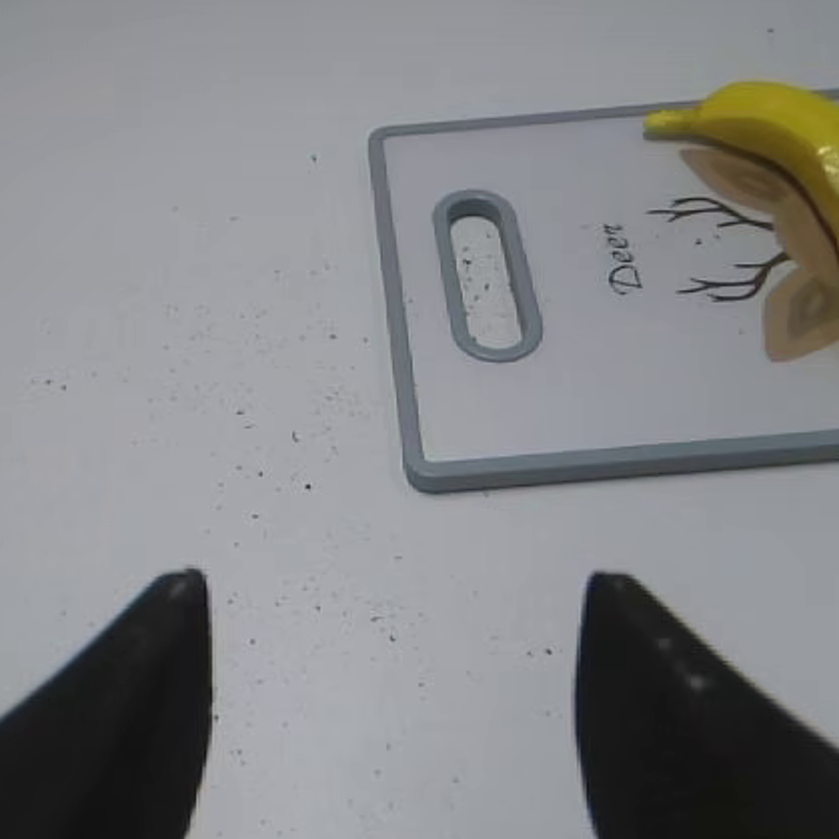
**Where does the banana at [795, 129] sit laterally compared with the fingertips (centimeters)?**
18.9 cm to the right

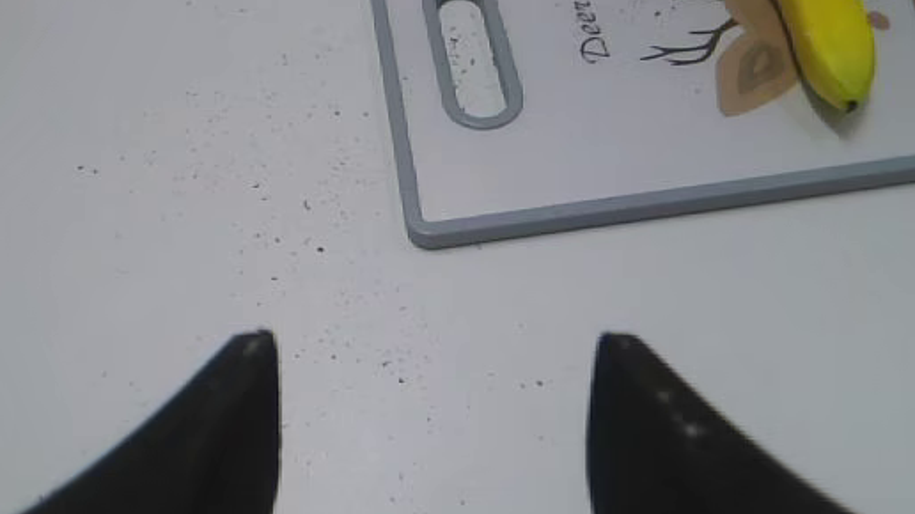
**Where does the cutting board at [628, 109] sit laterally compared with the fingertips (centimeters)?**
9.8 cm to the right

